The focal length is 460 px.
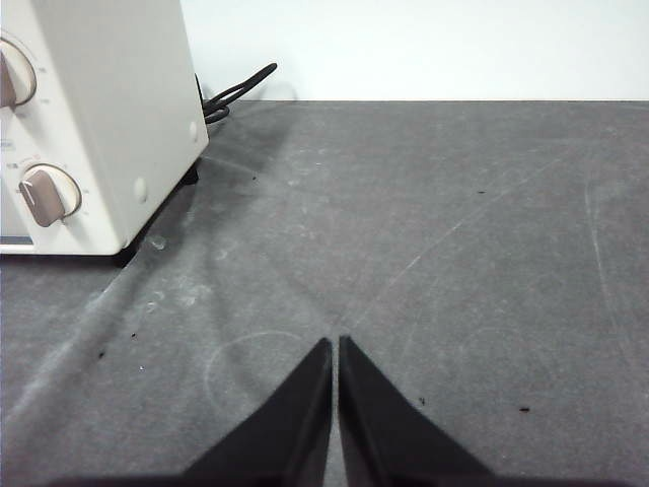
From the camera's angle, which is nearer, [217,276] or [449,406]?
[449,406]

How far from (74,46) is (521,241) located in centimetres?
33.7

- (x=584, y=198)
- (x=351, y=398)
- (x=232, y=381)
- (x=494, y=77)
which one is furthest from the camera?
(x=494, y=77)

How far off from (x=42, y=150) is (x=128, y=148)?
2.42 inches

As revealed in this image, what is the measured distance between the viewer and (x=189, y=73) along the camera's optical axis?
43.3 cm

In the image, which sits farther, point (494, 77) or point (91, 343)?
point (494, 77)

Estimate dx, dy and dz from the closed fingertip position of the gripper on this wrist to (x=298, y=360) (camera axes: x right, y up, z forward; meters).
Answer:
(-0.021, -0.041, 0.147)

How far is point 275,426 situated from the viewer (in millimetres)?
78

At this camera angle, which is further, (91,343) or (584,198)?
(584,198)

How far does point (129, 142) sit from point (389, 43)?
42.4 centimetres

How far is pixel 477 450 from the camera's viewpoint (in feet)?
0.72

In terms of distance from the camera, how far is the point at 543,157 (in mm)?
490

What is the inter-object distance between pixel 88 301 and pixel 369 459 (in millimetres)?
301

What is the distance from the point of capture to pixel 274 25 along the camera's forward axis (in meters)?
0.64

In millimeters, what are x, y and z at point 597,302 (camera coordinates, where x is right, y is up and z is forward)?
(173, -40, 301)

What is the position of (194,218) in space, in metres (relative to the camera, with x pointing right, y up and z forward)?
(-0.125, 0.021, 0.413)

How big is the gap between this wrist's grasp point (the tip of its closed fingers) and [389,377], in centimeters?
14.6

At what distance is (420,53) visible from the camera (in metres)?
0.63

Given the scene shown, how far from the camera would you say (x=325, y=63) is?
0.66 meters

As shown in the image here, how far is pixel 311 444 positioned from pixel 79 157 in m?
0.27

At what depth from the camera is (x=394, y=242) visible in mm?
369

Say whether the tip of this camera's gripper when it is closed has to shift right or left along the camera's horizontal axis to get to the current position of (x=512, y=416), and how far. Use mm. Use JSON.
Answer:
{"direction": "right", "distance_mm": 91}

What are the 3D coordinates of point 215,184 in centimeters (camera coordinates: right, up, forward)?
(-12.0, 5.9, 46.9)

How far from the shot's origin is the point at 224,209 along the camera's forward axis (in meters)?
0.42

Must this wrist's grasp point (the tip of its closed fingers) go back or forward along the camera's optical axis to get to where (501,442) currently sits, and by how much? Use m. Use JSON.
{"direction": "forward", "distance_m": 0.100}

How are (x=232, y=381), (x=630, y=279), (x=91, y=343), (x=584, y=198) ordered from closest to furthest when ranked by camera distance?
(x=232, y=381) → (x=91, y=343) → (x=630, y=279) → (x=584, y=198)

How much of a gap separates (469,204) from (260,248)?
0.629 feet
